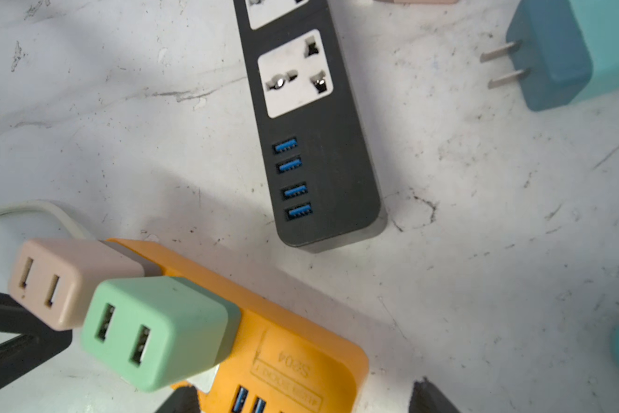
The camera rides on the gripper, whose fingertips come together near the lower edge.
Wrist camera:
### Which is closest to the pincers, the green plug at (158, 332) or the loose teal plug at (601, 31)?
The green plug sits closer.

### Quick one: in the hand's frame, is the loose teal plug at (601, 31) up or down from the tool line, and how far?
In the end effector's frame, the vertical correction needed to align with the loose teal plug at (601, 31) is 9.3 cm up.

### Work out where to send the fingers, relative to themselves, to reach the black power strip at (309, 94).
About 0.6 cm to the right, 7.0 cm up and 9.8 cm forward.

